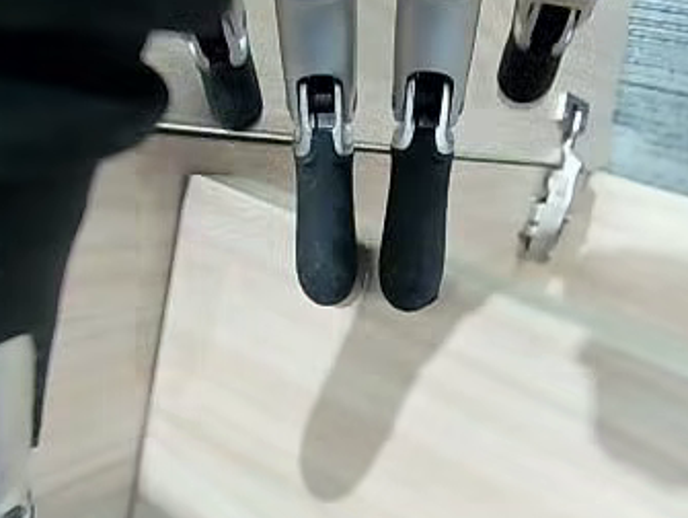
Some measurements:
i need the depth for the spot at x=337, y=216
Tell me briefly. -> That's 14 cm.
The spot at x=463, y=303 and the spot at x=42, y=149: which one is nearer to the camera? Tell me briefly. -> The spot at x=42, y=149 is closer to the camera.
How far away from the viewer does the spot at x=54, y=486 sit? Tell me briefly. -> 27 cm, roughly.
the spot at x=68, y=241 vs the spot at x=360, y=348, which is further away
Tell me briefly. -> The spot at x=360, y=348.
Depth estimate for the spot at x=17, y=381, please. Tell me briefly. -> Looks like 6 cm.
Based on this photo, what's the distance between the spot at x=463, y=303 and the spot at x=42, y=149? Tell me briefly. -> approx 15 cm
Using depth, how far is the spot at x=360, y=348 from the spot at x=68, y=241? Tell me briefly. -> That's roughly 16 cm.
